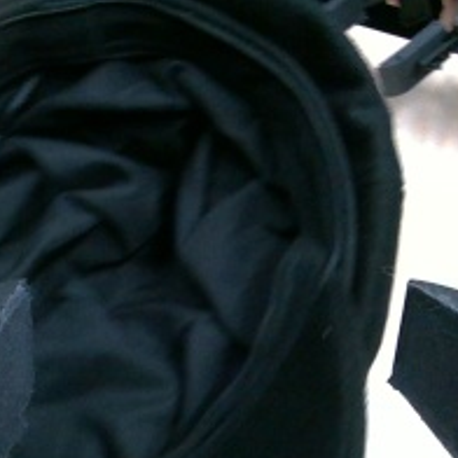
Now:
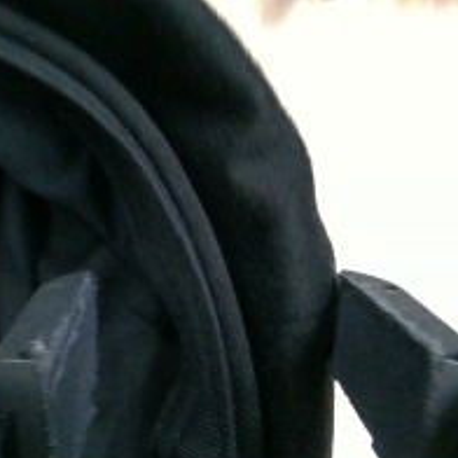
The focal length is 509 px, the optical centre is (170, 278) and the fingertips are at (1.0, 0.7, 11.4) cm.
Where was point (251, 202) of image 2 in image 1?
[358, 127]
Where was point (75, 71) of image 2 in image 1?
[279, 58]
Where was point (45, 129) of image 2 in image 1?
[243, 101]
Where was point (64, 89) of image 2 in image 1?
[272, 66]
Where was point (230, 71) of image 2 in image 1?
[357, 68]
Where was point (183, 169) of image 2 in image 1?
[329, 109]
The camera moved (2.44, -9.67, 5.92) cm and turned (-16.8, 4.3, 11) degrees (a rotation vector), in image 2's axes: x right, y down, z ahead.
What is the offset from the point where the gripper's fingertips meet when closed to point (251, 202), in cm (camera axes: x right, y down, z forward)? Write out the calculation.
Match in image 1: (358, 127)
Lens distortion: small
With the camera's turn undone = (358, 127) rotated by (16.8, -4.3, -11) degrees = (290, -86)
Parallax in y = -86 - 202 = -288 px
Pixels from centre = -86 - 278 = -364 px
Depth = (focal length * move down - pixels from centre * move ahead) / parallax = (509 * (-9.67) - (-364) * 5.92) / (-288) = (-4922.03 - (-2154.88)) / (-288) = -2767.15 / (-288) = 9.6 cm
Right of the camera = (x - centre x) * depth / focal length = (251 - 170) * 9.6 / 509 = 1.5 cm
Down from the camera = (y - centre y) * depth / focal length = (202 - 278) * 9.6 / 509 = -1.4 cm
Offset = (right, down, depth) - fingertips = (1.5, -1.4, 9.6) - (1.0, 0.7, 11.4) = (0.5, -2.1, -1.8) cm
Between the fingers? no
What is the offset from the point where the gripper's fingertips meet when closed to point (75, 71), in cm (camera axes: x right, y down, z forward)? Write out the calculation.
Match in image 1: (279, 58)
Lens distortion: small
With the camera's turn undone = (279, 58) rotated by (16.8, -4.3, -11) degrees = (189, -165)
Parallax in y = -165 - 71 = -236 px
Pixels from centre = -165 - 278 = -443 px
Depth = (focal length * move down - pixels from centre * move ahead) / parallax = (509 * (-9.67) - (-443) * 5.92) / (-236) = (-4922.03 - (-2622.56)) / (-236) = -2299.47 / (-236) = 9.7 cm
Right of the camera = (x - centre x) * depth / focal length = (75 - 170) * 9.7 / 509 = -1.8 cm
Down from the camera = (y - centre y) * depth / focal length = (71 - 278) * 9.7 / 509 = -3.9 cm
Offset = (right, down, depth) - fingertips = (-1.8, -3.9, 9.7) - (1.0, 0.7, 11.4) = (-2.8, -4.6, -1.7) cm
Between the fingers? no
